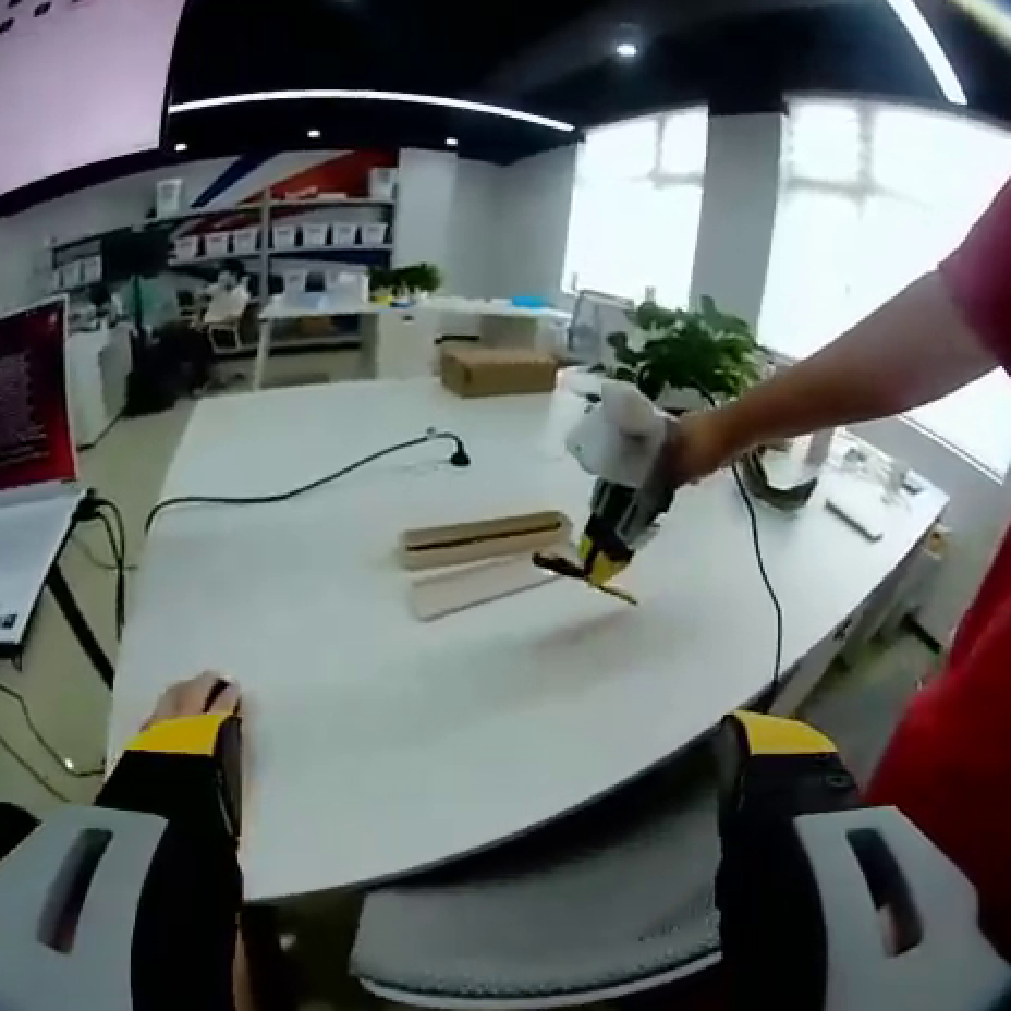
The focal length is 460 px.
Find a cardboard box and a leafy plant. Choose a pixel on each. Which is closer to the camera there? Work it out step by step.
Cardboard box: pixel (473, 373), depth ≈ 116.2 cm
Leafy plant: pixel (704, 351), depth ≈ 102.9 cm
Depths: 102.9 < 116.2
Closer: leafy plant
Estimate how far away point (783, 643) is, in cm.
48.7
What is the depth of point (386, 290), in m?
3.403
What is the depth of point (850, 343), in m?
0.269
